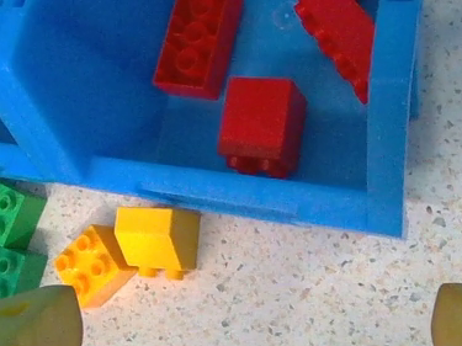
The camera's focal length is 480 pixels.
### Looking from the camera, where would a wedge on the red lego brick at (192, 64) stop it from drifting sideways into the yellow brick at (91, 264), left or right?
left

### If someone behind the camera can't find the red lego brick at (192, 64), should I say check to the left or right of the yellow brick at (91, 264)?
right

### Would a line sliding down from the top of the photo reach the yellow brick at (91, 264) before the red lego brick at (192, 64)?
no

